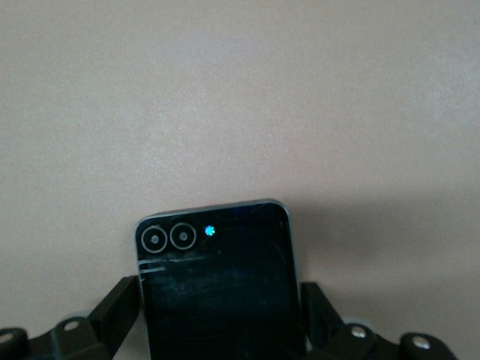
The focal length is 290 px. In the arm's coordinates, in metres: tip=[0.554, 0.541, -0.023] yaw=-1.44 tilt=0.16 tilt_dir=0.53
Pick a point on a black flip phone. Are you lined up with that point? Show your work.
Black flip phone: at (217, 284)
Where the gripper would land: (222, 286)
Offset right in the picture ≈ 0.003 m
Offset up in the picture ≈ 0.012 m
Picture right, in the arm's axes = (cos(yaw), sin(yaw)) = (cos(-1.44), sin(-1.44)) = (0.130, -0.991)
Picture up, in the arm's axes = (-sin(yaw), cos(yaw)) = (0.991, 0.130)
Move = offset right × picture right + offset up × picture up = 0.003 × (0.130, -0.991) + 0.012 × (0.991, 0.130) = (0.012, -0.001) m
New position = tip + move = (0.554, 0.541) + (0.012, -0.001) = (0.566, 0.540) m
Length of the move = √(0.012² + (-0.001)²) = 0.012 m
Lined up (within 0.02 m)? 0.012 < 0.02, so yes
